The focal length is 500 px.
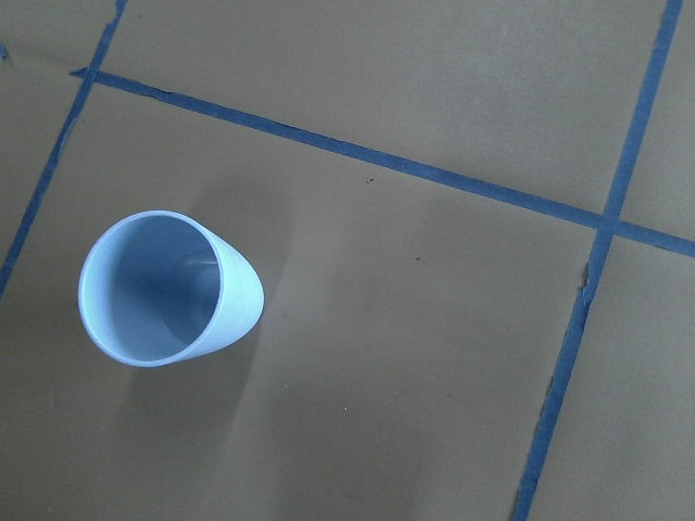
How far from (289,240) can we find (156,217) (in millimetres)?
112

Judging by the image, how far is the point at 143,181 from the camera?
0.376 m

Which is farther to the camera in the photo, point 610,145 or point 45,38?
point 45,38

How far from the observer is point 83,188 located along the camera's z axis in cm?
38.2

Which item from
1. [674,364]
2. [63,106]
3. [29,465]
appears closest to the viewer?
[674,364]

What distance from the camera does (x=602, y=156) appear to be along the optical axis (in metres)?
0.334

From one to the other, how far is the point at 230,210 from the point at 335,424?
0.547 feet

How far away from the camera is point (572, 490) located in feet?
1.007

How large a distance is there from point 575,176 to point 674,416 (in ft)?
0.529

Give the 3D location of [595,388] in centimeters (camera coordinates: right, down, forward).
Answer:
(15.4, 8.1, 31.4)

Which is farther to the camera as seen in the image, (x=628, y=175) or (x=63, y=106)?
(x=63, y=106)

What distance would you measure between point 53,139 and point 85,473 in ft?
0.825

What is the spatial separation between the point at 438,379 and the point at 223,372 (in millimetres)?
146

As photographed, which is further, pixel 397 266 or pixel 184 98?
pixel 184 98

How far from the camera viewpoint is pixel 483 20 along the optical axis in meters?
0.359

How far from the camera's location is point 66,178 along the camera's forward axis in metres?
0.385

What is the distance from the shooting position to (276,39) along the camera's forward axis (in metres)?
0.379

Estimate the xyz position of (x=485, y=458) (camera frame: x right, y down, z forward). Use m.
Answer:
(0.086, 0.126, 0.316)

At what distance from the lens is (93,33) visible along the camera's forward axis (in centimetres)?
40.1

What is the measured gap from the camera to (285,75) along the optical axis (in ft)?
1.225

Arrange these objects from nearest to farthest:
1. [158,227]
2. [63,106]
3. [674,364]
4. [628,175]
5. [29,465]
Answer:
[158,227] < [674,364] < [628,175] < [29,465] < [63,106]

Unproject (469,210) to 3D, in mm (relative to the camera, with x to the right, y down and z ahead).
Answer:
(82, -33, 340)

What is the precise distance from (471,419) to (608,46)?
269 millimetres
